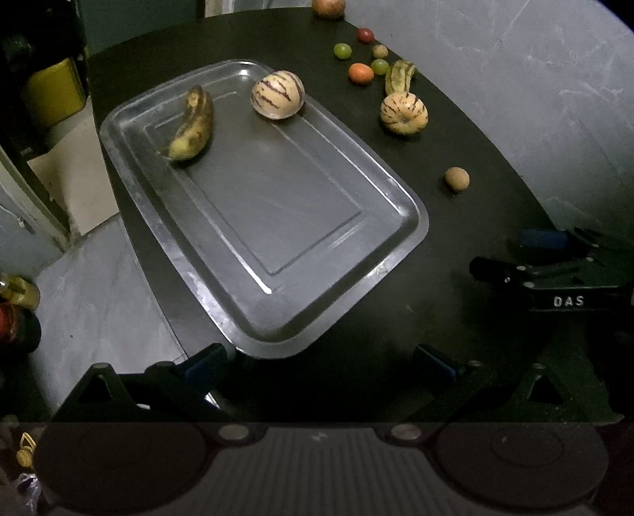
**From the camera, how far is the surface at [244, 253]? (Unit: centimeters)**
approximately 21.1 centimeters

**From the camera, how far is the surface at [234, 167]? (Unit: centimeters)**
approximately 23.6 centimeters

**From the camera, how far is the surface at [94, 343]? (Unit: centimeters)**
approximately 74.9 centimeters

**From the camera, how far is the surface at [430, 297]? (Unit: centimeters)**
approximately 23.9 centimeters

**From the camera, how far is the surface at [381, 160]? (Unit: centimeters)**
approximately 26.0 centimeters

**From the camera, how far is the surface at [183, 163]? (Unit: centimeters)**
approximately 22.5 centimeters

